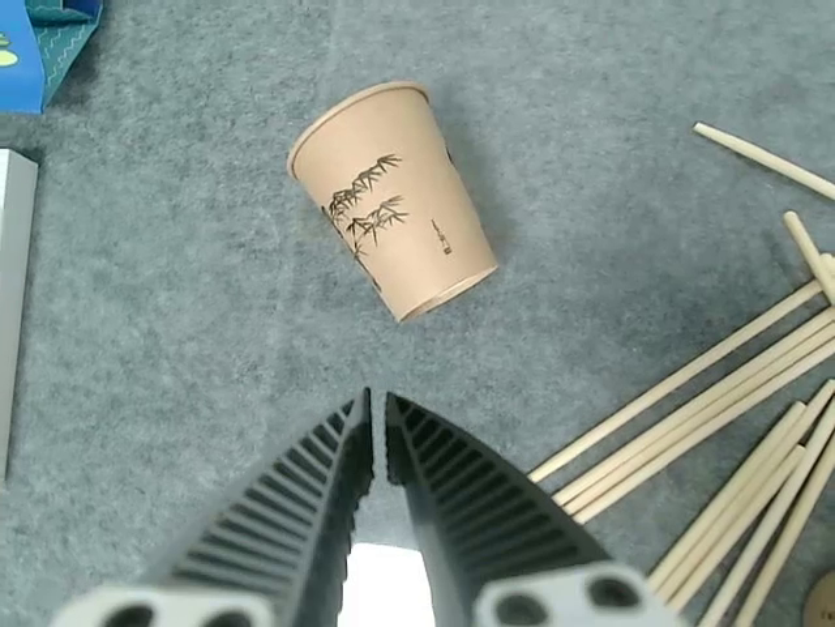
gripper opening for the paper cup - 58 mm
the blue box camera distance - 311 mm
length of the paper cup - 107 mm
